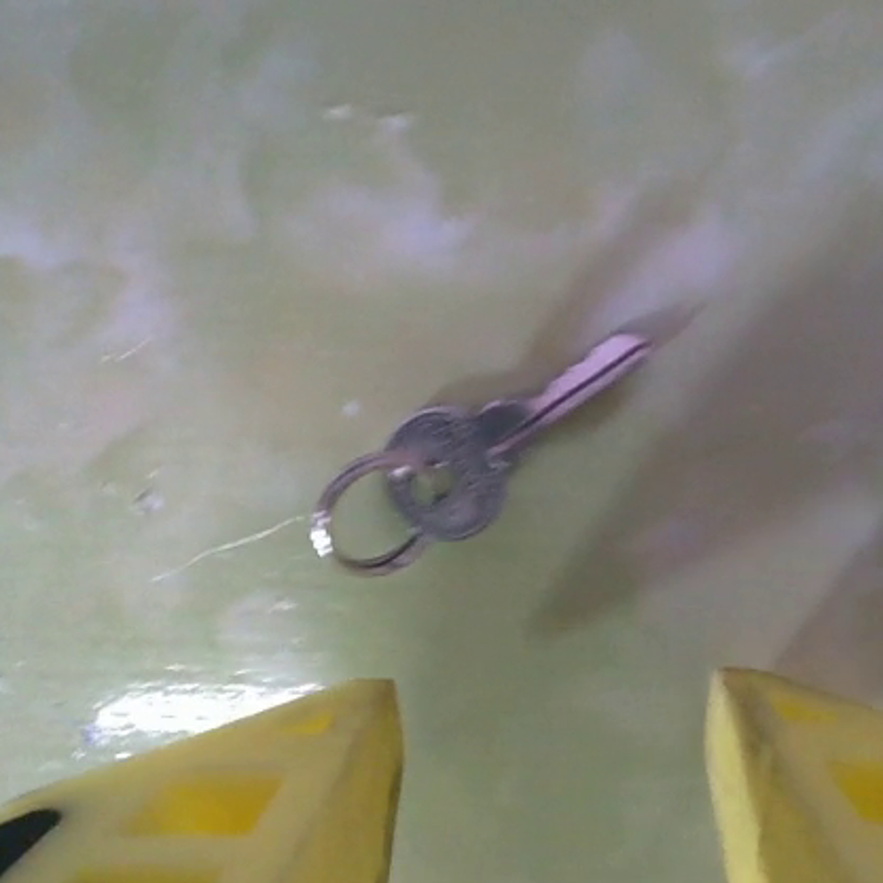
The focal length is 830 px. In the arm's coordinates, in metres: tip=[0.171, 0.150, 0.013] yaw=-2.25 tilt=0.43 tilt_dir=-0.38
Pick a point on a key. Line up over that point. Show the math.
Key: at (471, 464)
Going straight down, the gripper lands at: (560, 696)
Error right in the picture: about -0.009 m
Error up in the picture: about 0.027 m
Picture right, in the arm's axes = (cos(yaw), sin(yaw)) = (cos(-2.25), sin(-2.25)) = (-0.628, -0.778)
Picture up, in the arm's axes = (-sin(yaw), cos(yaw)) = (0.778, -0.628)
Move = error right * picture right + error up * picture up = -0.009 * (-0.628, -0.778) + 0.027 * (0.778, -0.628) = (0.027, -0.010) m
Target = tip + move = (0.171, 0.150) + (0.027, -0.010) = (0.198, 0.140) m
Distance to move = sqrt(0.027^2 + (-0.010)^2) = 0.029 m
Lined up already (within 0.02 m)? 0.029 >= 0.02, so no
